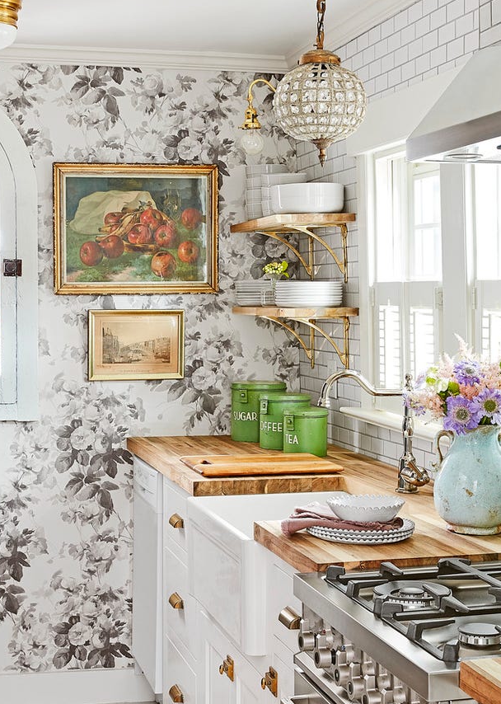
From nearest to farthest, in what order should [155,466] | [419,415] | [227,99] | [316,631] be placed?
[316,631]
[419,415]
[155,466]
[227,99]

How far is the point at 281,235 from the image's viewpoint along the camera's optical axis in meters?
4.57

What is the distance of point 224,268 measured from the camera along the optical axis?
4.58 metres

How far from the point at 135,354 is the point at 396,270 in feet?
4.04

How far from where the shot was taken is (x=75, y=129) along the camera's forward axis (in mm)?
4420

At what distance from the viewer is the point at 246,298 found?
14.4ft

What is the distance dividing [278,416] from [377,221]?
80cm

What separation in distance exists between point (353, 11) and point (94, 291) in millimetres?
1480

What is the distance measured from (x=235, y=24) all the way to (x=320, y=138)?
119 centimetres

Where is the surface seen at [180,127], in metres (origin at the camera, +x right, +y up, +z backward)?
(-0.29, 0.92, -4.53)

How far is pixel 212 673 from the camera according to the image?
319 centimetres

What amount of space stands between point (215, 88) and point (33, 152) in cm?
80

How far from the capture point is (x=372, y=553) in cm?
232

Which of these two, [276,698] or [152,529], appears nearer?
[276,698]

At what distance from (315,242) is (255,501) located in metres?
1.41

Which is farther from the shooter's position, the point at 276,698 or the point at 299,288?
the point at 299,288

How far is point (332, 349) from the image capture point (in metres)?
4.25

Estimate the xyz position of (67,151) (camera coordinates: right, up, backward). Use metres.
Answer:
(-0.73, 0.80, -4.41)

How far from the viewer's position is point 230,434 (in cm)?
454

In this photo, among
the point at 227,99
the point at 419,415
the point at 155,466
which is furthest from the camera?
the point at 227,99

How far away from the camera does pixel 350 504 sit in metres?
2.59

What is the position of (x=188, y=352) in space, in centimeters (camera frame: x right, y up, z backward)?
(-26, 0, -456)

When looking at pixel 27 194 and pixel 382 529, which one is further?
pixel 27 194
